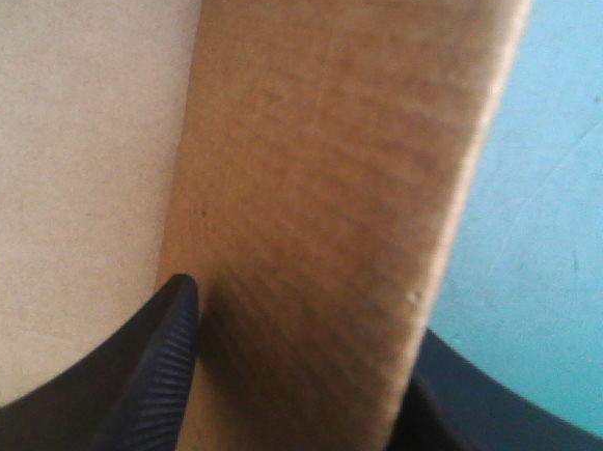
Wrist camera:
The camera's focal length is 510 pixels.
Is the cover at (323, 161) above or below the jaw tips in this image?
above

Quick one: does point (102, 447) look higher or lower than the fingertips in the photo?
lower

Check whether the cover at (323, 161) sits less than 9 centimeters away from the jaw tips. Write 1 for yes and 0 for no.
1

